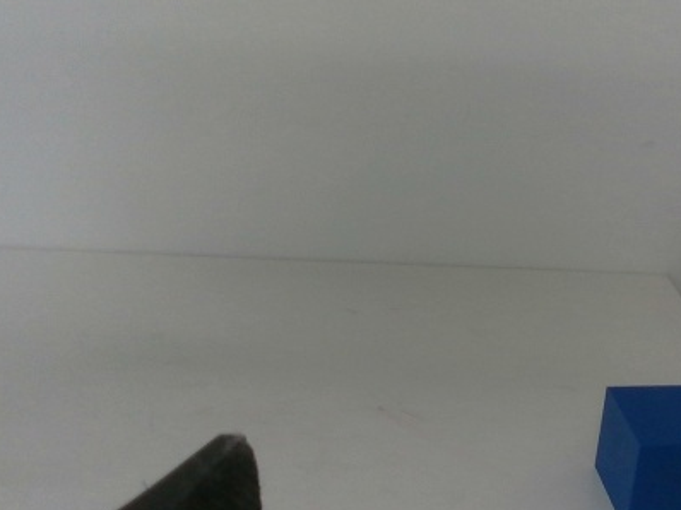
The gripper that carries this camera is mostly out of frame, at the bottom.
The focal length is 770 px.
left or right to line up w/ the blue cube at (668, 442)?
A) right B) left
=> A
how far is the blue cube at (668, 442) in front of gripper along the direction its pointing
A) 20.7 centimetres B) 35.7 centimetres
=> A
